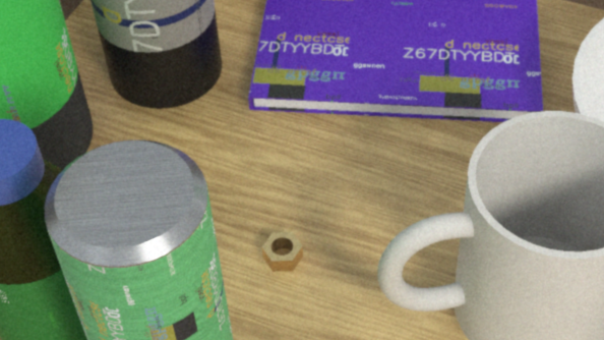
1. More than 30 inches between the camera and the spot at pixel (531, 335)?
(1) Yes
(2) No
(2) No
2. So how far away from us is the mug @ (547, 206) in this picture?
(1) 8.7 inches
(2) 40.6 inches
(3) 87.8 inches
(4) 18.8 inches
(4) 18.8 inches
3. Which one's further back, the nut @ (280, 243) or the can @ (147, 284)?
(1) the nut
(2) the can
(1) the nut
